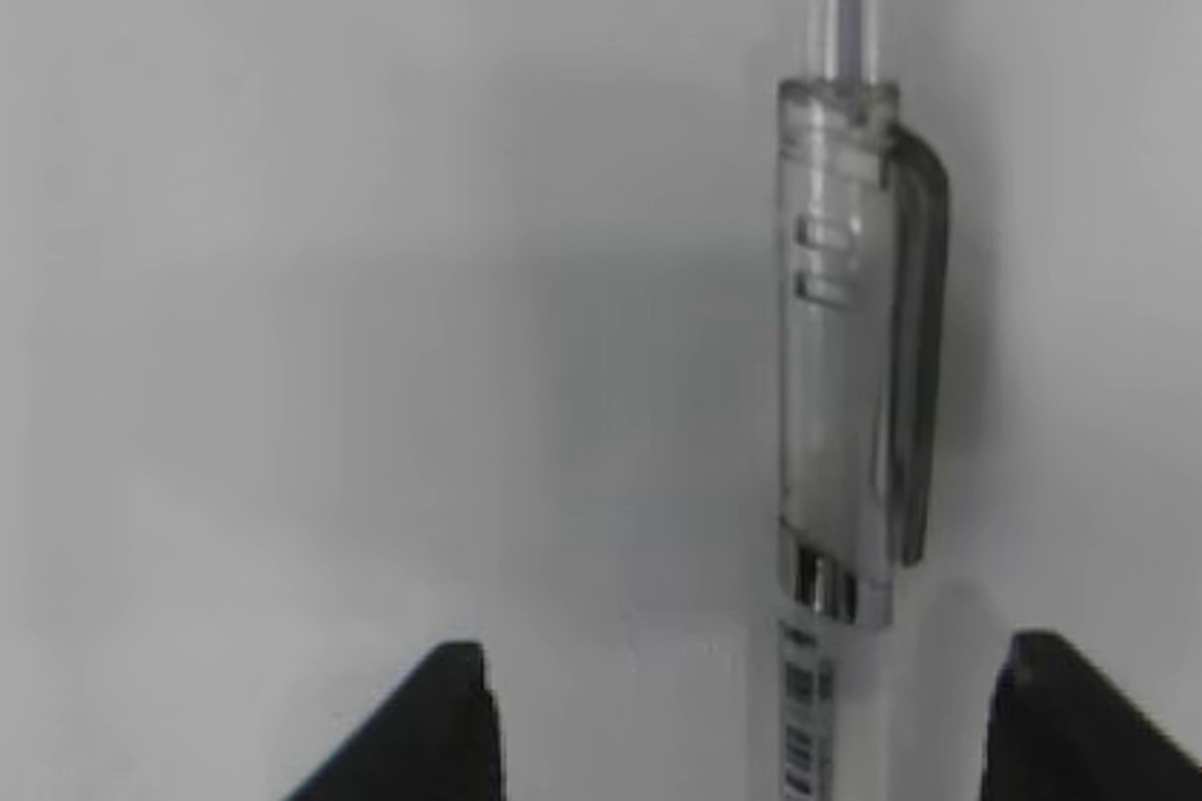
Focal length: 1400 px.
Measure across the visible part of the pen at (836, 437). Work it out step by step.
Actual size ≈ 1.6 cm
Opposite edges: (779, 437), (931, 437)
Size in the image = 931 - 779 = 152 px
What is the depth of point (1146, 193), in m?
0.137
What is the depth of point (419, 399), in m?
0.145
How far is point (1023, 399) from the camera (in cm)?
14.4
